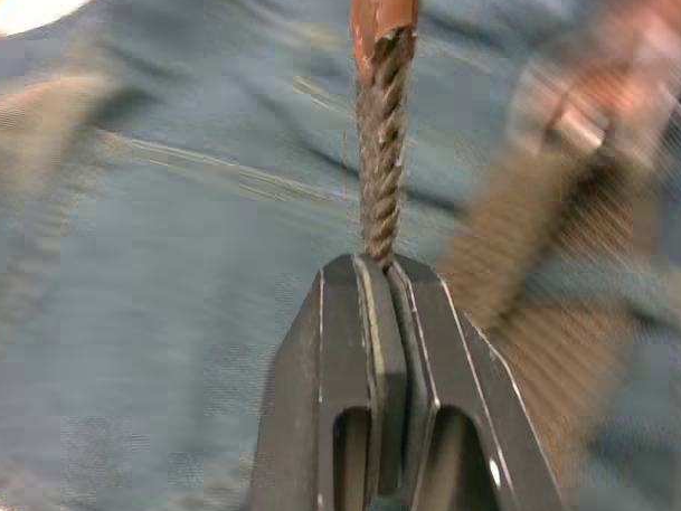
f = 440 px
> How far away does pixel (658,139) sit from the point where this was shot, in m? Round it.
I'd estimate 0.14 meters.
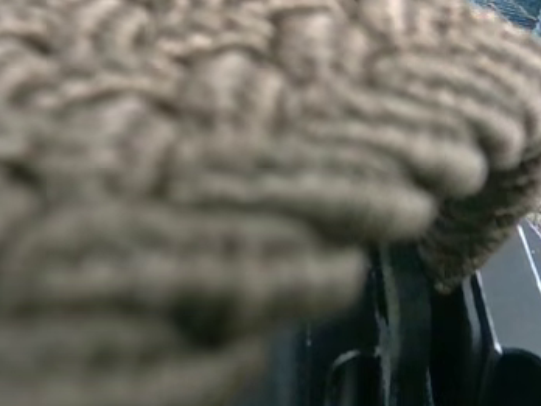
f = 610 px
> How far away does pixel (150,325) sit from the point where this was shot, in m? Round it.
I'd estimate 0.04 meters.
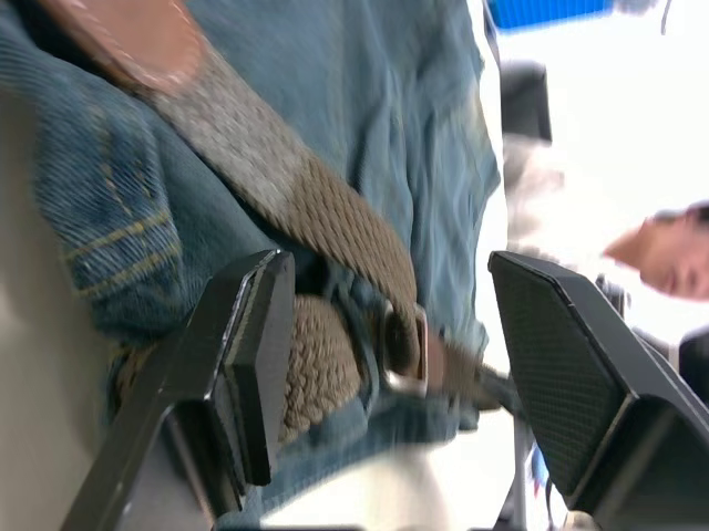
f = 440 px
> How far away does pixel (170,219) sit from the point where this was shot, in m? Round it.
I'd estimate 0.07 meters.
